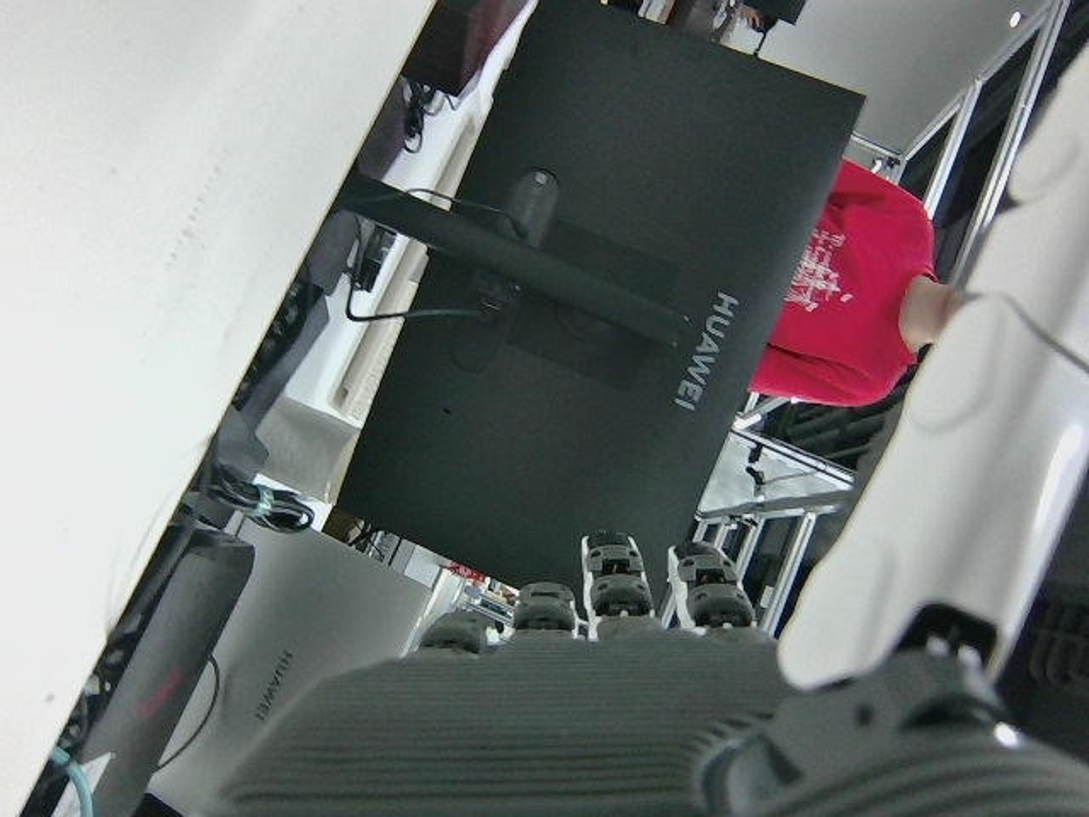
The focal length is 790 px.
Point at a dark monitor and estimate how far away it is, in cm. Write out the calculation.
Pixel: (538, 426)
Endpoints: (492, 574), (701, 42)
Apparent span = √((701 − 492)² + (574 − 42)²) = 572 px
True span ≈ 51.1 cm
Distance from the camera = focal length × true span ÷ apparent span = 790 × 51.1 ÷ 572 = 70.6 cm
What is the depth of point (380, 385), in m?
0.721
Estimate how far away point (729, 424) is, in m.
0.680
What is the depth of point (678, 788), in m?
0.077
